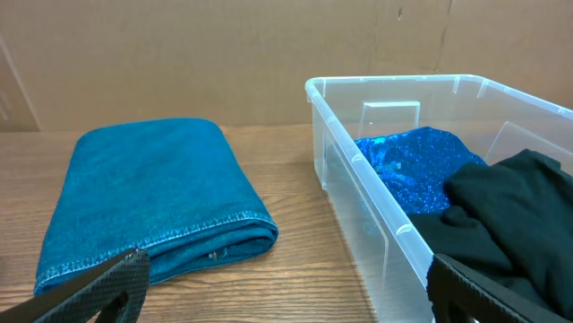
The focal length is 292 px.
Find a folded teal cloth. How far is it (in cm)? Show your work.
Location: (153, 192)
Edge pixels: (54, 212), (255, 191)
Span in pixels = √((255 - 54)² + (212 - 191)²) = 202 px
Real span ≈ 20.8 cm
Depth = focal length × real span / span in pixels = 292 × 20.8 / 202 = 30.1 cm
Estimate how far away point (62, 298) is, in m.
0.06
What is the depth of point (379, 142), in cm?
42.0
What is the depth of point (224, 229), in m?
0.28
